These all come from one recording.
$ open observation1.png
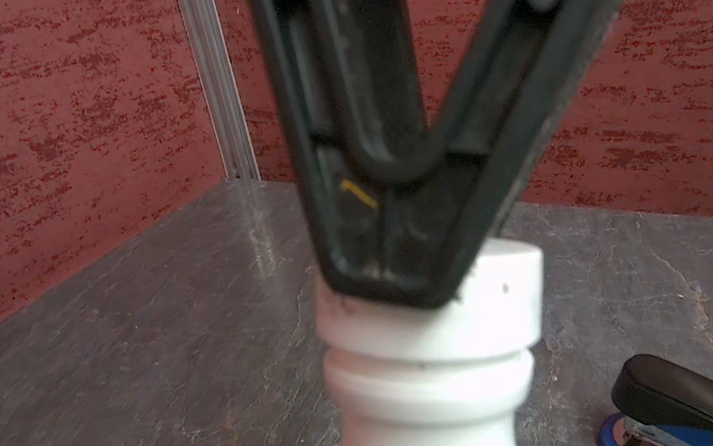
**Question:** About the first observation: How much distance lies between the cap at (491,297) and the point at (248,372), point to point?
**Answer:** 36.5 cm

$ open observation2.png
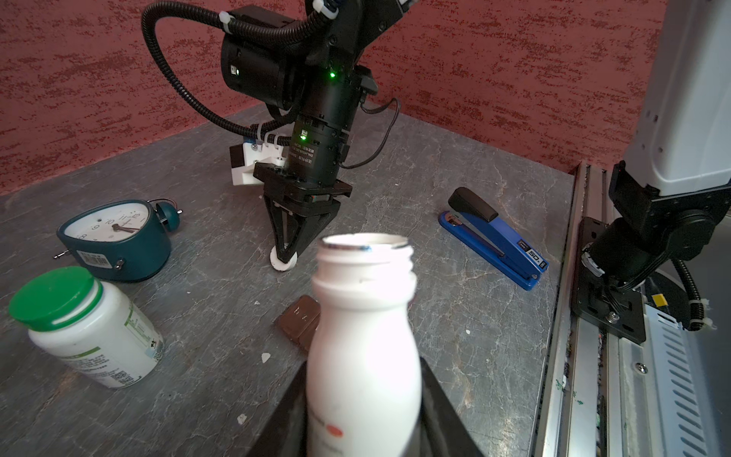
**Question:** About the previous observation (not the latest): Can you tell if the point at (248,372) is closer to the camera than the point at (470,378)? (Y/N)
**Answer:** N

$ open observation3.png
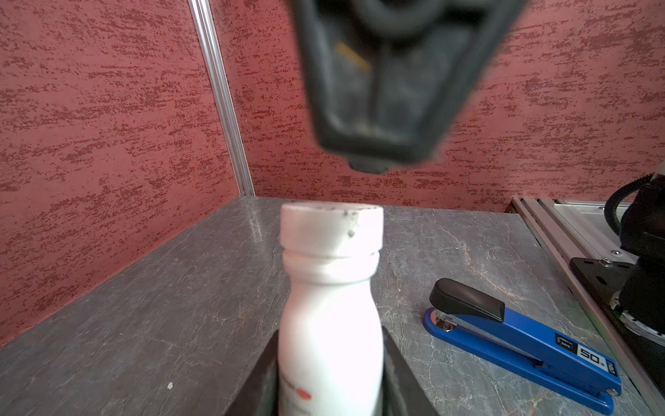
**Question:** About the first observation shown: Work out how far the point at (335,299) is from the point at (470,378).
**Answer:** 1.9 cm

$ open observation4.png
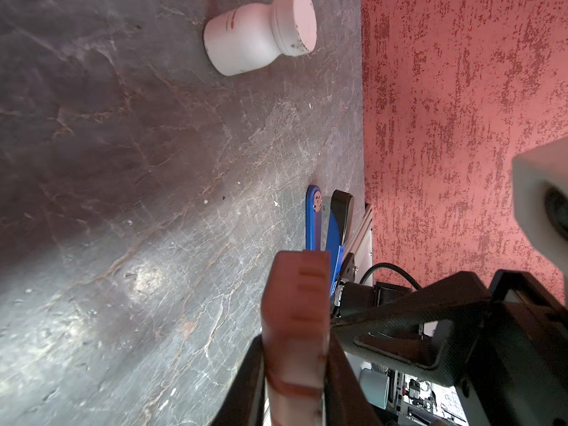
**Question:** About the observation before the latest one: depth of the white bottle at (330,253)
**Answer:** 6.2 cm

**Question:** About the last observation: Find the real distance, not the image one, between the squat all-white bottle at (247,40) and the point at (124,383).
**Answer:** 20.8 cm

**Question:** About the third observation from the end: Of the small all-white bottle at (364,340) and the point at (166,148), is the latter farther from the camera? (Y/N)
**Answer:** Y

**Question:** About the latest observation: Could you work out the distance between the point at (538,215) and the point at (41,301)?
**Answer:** 19.4 cm

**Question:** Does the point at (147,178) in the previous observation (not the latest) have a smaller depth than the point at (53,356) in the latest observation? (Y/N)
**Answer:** N

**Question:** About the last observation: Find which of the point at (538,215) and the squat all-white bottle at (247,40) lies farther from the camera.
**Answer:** the squat all-white bottle at (247,40)

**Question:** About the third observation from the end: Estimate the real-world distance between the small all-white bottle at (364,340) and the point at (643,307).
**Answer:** 44.2 cm

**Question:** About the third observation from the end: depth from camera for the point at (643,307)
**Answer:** 32.2 cm

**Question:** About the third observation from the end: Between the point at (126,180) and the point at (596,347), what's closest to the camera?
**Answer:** the point at (596,347)

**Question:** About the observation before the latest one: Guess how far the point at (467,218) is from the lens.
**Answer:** 48.2 cm

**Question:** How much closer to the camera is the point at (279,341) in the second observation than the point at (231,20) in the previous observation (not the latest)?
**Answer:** 31.6 cm

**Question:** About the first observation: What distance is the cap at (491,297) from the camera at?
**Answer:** 6.0 cm

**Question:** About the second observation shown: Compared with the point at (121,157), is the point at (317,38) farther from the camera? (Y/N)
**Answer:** N

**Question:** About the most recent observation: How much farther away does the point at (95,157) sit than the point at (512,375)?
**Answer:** 2.8 cm

